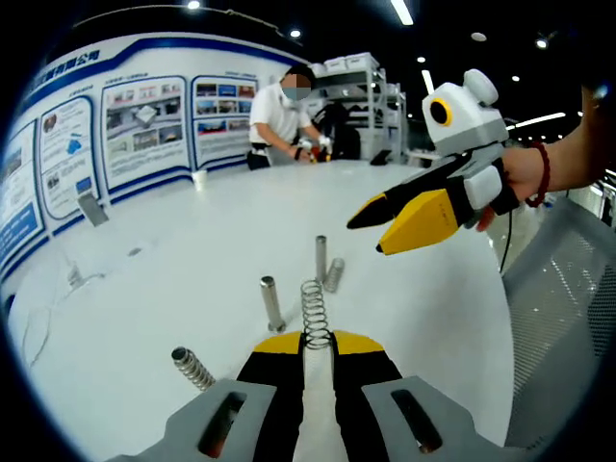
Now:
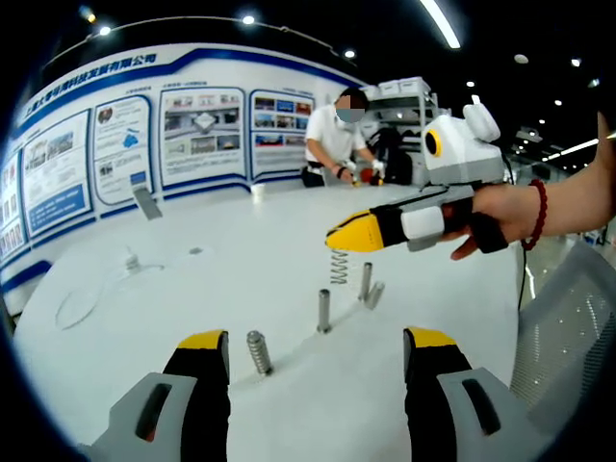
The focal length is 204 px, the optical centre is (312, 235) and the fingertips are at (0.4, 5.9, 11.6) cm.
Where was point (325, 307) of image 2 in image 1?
[273, 299]
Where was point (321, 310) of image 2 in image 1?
[269, 303]
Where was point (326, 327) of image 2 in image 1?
[280, 324]
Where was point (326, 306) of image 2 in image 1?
[274, 297]
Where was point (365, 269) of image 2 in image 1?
[318, 245]
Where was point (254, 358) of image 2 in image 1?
[187, 377]
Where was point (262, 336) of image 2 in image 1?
[189, 351]
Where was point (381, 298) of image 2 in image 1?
[342, 278]
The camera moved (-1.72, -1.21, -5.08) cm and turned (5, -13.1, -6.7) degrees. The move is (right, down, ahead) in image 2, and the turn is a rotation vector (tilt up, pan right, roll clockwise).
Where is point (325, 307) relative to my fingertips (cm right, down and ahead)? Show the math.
Match in image 1: (273, 299)
Lens distortion: too large to triangulate
Depth by eye ≈ 20.7 cm
Right of the camera ≈ 1.4 cm
Down from the camera ≈ 7.6 cm
From the fingertips = (right, down, depth) - fingertips = (1.4, 7.6, 20.7) - (0.4, 5.9, 11.6) = (1.0, 1.7, 9.1) cm
Between the fingers? no
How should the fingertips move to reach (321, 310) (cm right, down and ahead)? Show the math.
Match in image 1: (269, 303)
Lens distortion: too large to triangulate
Depth by eye ≈ 20.9 cm
Right of the camera ≈ 1.0 cm
Down from the camera ≈ 8.0 cm
From the fingertips = (right, down, depth) - fingertips = (1.0, 8.0, 20.9) - (0.4, 5.9, 11.6) = (0.6, 2.1, 9.3) cm
Between the fingers? no
